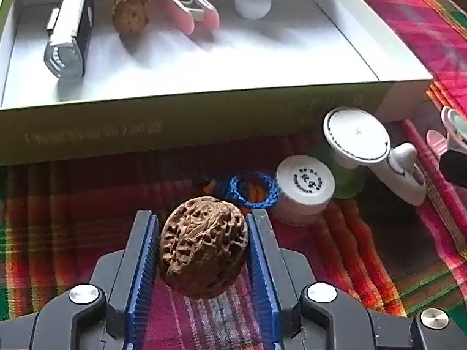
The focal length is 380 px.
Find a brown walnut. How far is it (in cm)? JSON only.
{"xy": [205, 235], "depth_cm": 10.1}
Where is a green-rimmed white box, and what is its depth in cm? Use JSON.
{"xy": [42, 111], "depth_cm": 13.9}
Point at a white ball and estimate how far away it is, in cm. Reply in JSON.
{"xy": [253, 0], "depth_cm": 25.4}
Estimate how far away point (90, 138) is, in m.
0.158
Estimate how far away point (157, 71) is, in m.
0.215
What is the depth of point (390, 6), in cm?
34.1
